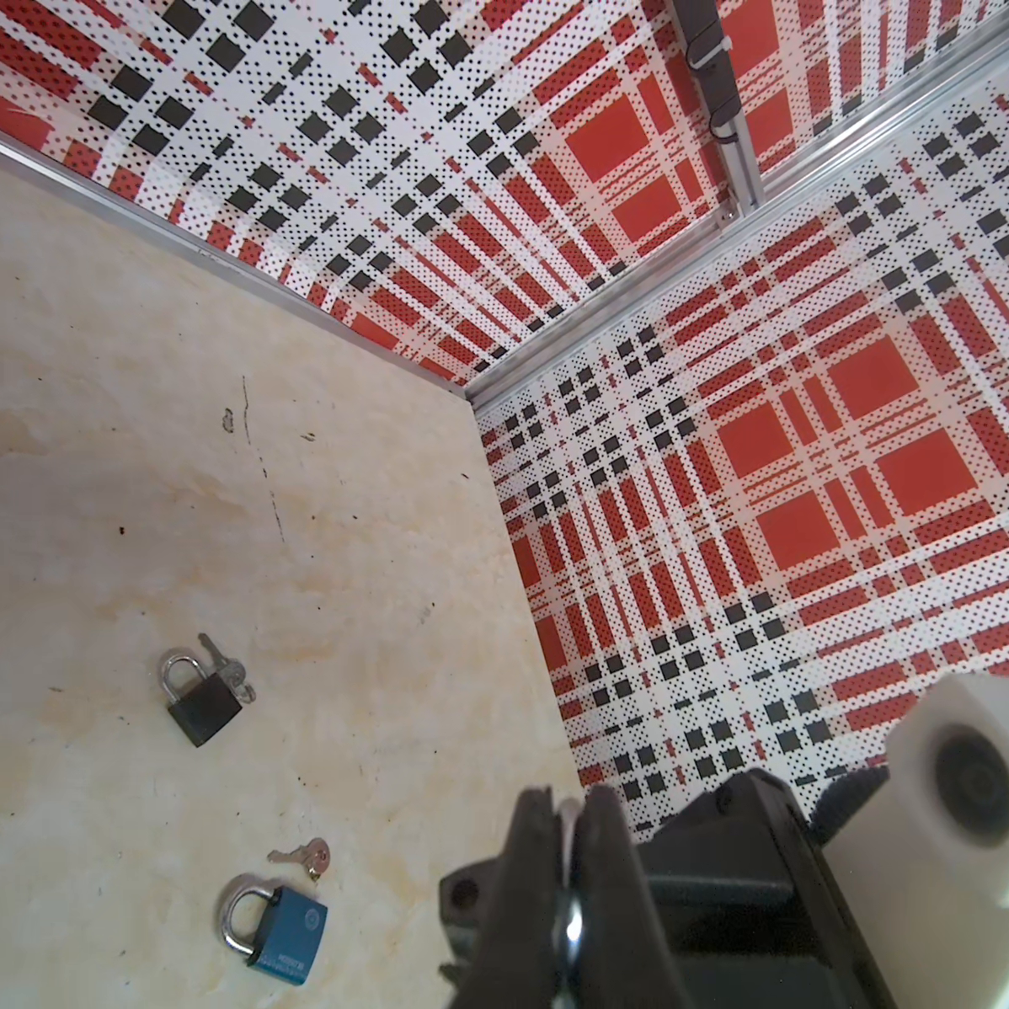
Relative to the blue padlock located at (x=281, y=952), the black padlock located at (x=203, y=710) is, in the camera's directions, 6 centimetres to the left, 12 centimetres up and 2 centimetres forward.
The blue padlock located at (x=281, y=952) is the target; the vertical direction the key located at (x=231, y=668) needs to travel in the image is down.
